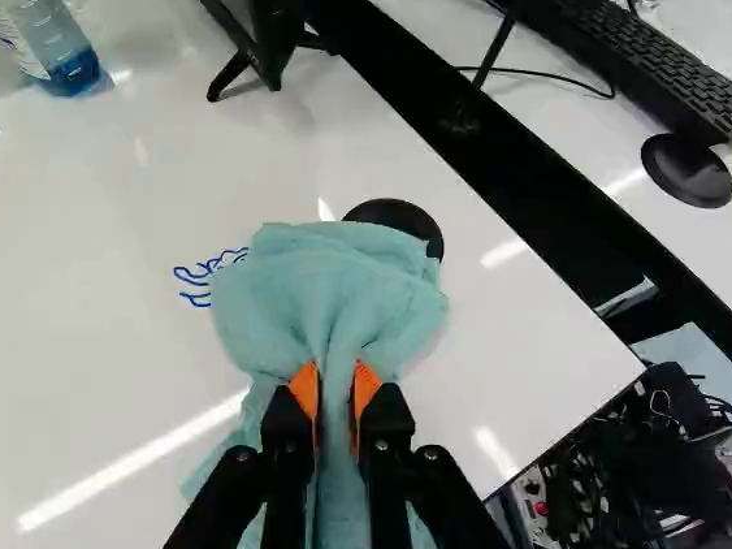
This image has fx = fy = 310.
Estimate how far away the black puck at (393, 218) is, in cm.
26.6
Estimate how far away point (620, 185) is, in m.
0.273
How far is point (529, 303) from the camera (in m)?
0.240
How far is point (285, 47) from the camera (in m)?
0.251
